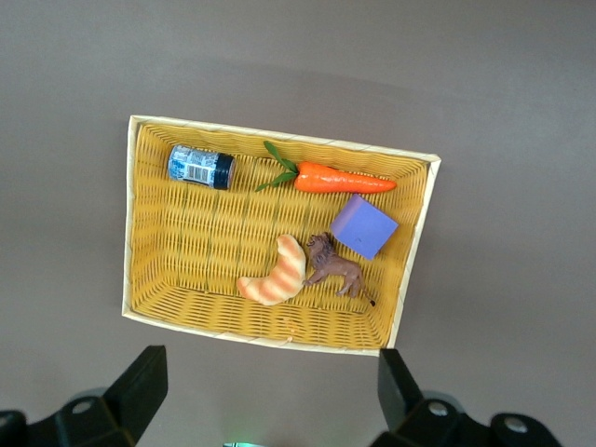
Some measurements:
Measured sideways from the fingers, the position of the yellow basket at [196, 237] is 5.5 inches left.
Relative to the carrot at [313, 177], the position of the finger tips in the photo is lower.
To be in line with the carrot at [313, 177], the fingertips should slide 1.2 inches right.
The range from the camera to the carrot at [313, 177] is 18.9 inches.
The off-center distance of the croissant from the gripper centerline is 1.1 inches left.
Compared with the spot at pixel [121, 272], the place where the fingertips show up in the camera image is lower.
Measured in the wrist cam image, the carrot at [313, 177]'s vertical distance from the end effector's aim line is 3.4 inches up.
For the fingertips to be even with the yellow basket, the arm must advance 14.7 inches.
